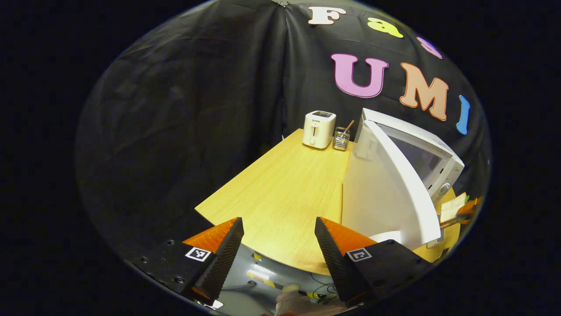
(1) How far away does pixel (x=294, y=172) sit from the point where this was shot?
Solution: 0.494 meters.
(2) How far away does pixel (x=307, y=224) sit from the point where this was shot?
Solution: 0.308 meters.
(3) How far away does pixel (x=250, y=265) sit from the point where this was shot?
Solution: 0.691 meters.
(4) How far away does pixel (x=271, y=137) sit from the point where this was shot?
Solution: 0.952 meters.
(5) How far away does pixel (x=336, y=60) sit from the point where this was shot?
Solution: 0.558 meters.
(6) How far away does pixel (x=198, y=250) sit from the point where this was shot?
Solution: 0.062 meters.
